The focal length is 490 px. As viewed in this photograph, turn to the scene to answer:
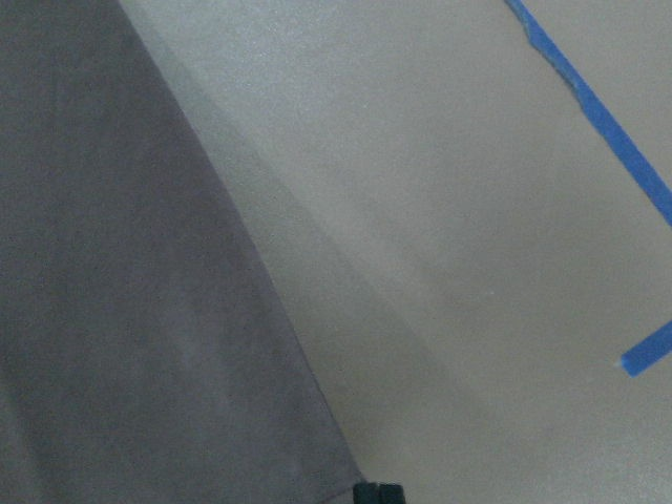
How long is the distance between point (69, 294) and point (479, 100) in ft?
0.680

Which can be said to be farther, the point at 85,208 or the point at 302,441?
the point at 85,208

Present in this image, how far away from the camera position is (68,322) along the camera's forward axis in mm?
215

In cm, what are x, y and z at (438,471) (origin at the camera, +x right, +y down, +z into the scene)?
(4.2, 9.2, 20.1)

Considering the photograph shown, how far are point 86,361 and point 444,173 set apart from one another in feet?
0.588

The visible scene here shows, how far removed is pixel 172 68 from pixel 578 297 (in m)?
0.216

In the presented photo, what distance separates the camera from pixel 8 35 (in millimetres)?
240

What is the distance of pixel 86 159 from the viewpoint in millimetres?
227

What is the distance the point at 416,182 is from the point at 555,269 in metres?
0.072

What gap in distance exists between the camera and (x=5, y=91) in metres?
0.234

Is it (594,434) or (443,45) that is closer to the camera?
(594,434)

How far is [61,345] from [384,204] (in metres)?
0.156

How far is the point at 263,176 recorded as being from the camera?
22.5cm

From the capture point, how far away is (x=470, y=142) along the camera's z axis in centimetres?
22.5

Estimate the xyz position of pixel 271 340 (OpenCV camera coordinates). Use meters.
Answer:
(-0.028, 0.038, 0.203)

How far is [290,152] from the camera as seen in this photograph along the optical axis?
227 millimetres

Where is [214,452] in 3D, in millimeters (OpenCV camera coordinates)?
(-50, 82, 196)

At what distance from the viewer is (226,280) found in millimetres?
211

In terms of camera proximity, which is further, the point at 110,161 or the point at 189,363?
the point at 110,161

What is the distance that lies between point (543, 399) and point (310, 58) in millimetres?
187

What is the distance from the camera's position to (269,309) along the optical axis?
20.6cm
